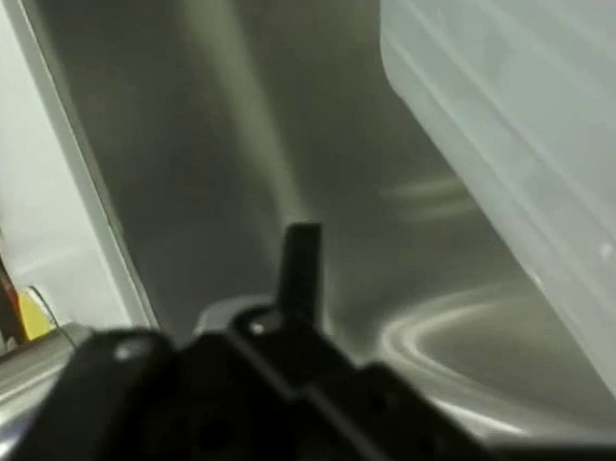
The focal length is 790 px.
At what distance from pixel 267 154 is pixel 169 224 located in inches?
3.27

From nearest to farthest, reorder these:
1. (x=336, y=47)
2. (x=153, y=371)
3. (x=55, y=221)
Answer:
(x=153, y=371)
(x=336, y=47)
(x=55, y=221)

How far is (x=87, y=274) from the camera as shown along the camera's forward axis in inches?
22.90

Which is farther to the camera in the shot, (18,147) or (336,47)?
(18,147)

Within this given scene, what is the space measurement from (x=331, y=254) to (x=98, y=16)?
226 millimetres

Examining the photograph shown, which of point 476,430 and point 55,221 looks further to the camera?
point 55,221

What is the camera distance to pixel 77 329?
636mm

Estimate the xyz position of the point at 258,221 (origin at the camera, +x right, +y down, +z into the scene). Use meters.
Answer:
(-0.035, -0.007, 0.576)

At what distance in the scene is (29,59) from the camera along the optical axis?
0.50 metres

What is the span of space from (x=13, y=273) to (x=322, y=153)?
49.1cm

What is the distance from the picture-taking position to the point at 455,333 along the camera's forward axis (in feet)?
1.77

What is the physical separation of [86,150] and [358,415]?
45.6cm

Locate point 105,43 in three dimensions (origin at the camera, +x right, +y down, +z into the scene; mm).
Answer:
(-131, -122, 516)

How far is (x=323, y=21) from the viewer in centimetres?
48.3

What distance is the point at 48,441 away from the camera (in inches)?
3.82

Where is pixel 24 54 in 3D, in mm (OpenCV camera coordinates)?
(-176, -110, 497)

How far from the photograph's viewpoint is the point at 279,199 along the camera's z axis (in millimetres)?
572

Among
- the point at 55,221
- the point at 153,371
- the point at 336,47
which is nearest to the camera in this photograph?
the point at 153,371

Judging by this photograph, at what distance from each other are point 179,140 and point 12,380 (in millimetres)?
215

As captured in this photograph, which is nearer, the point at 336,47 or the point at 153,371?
the point at 153,371

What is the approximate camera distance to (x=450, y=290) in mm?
540

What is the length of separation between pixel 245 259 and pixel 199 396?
46.0 cm

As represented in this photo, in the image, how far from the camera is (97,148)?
20.49 inches
